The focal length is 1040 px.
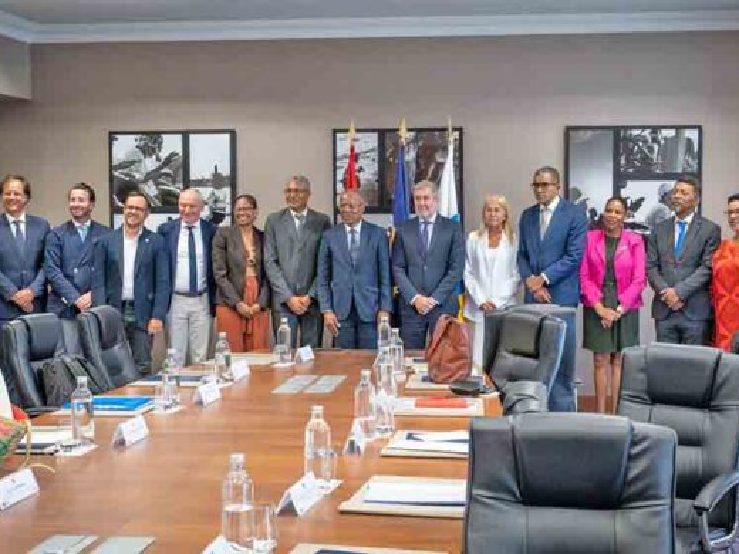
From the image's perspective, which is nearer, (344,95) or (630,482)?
(630,482)

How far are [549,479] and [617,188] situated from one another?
6371mm

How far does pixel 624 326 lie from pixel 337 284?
2069 millimetres

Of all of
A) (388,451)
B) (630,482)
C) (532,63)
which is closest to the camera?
(630,482)

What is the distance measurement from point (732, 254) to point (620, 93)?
2.18 metres

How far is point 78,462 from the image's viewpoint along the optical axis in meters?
2.99

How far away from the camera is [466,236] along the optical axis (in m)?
8.38

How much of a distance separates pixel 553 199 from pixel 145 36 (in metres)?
3.76

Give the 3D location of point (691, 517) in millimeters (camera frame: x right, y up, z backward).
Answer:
(1046, -783, -3340)

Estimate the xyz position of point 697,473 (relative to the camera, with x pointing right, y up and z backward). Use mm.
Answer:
(1097, -659, -3441)

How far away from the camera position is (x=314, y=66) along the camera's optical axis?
8603 mm

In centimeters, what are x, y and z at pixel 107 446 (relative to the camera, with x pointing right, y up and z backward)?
(-80, -52, -320)

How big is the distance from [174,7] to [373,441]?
5.66 m

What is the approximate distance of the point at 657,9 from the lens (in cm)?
799

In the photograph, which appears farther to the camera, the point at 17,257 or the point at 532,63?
the point at 532,63

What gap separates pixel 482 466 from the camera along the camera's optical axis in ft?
7.39

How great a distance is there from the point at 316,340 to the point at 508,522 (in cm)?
506

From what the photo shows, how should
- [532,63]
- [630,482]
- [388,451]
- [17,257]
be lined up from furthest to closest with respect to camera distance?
[532,63] > [17,257] > [388,451] > [630,482]

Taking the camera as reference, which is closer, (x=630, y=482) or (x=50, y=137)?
(x=630, y=482)

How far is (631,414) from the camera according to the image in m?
3.61

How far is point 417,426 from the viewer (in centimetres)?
347

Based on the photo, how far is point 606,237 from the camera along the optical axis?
290 inches

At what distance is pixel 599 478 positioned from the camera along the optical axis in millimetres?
2229
